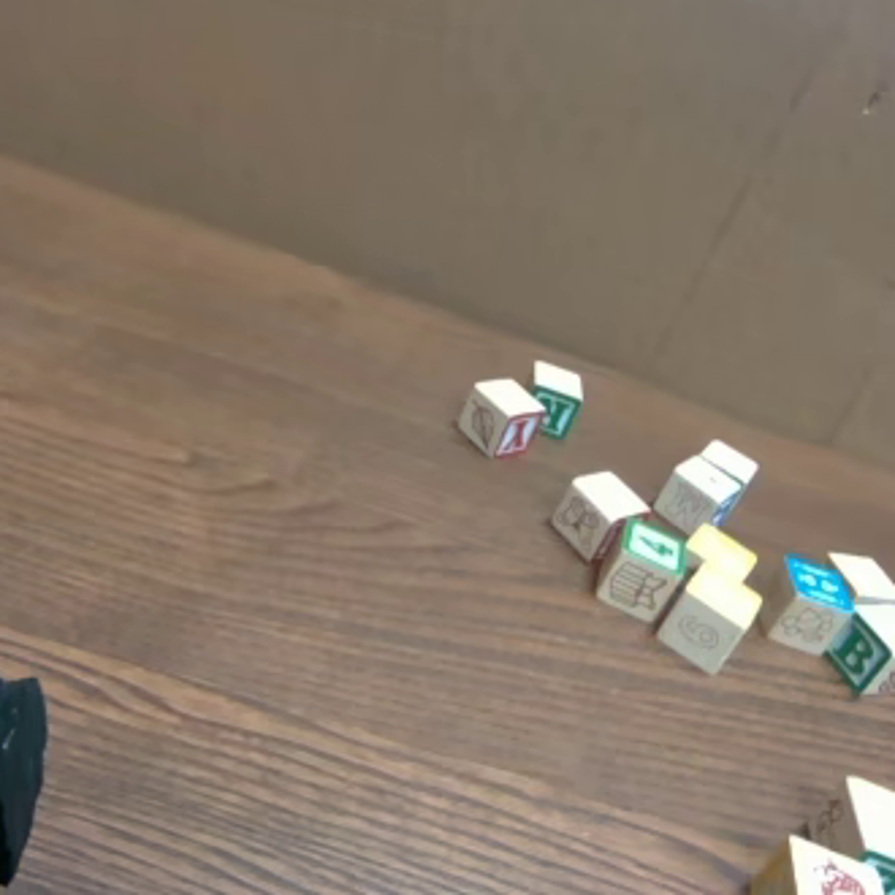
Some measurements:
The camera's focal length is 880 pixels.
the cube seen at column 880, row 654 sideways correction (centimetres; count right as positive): +20.0
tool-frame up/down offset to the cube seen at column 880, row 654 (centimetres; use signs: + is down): +20.6
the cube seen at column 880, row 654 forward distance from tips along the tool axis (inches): 9.5
